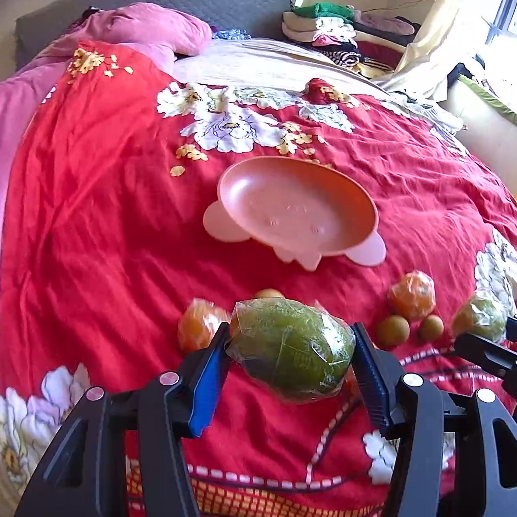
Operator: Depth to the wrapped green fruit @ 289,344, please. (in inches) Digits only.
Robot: 3.6
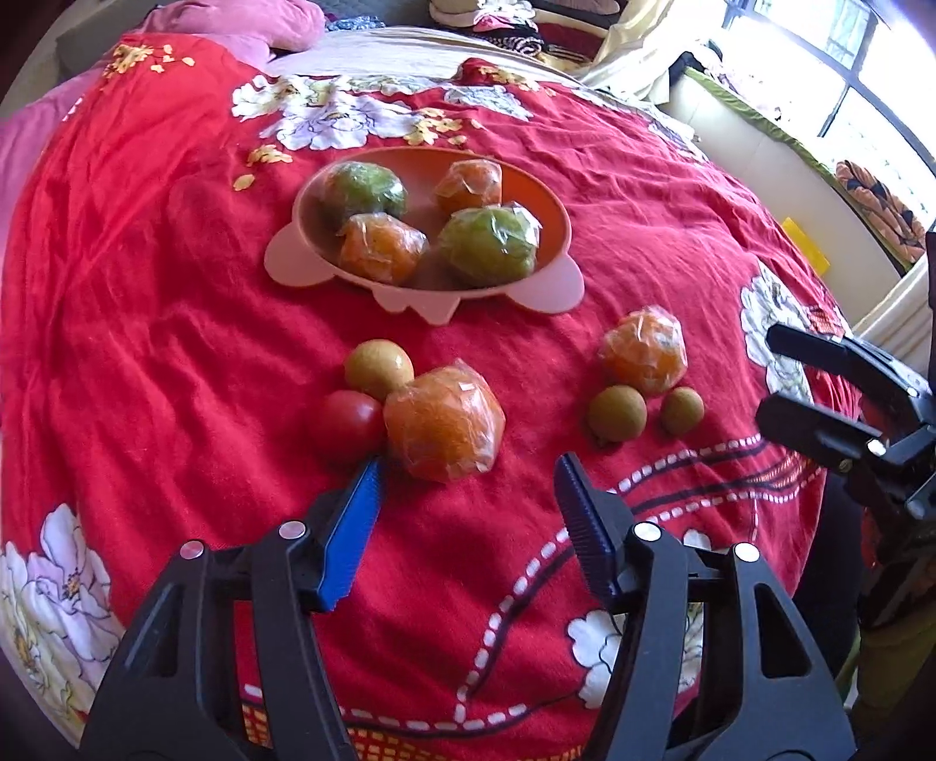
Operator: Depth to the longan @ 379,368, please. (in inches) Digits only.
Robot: 5.2
